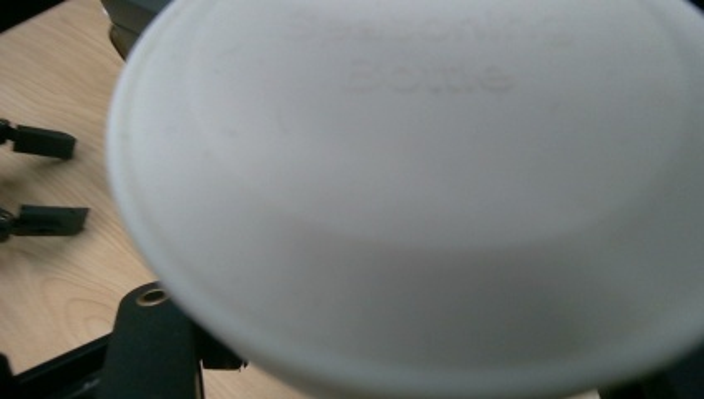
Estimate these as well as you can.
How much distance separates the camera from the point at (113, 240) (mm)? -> 271 mm.
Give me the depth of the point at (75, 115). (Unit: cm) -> 35.3 cm.
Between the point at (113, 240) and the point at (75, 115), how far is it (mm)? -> I get 168 mm.
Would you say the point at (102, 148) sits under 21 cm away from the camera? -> Nope
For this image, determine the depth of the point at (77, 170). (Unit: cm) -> Roughly 31.3 cm.
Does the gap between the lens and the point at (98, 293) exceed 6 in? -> Yep
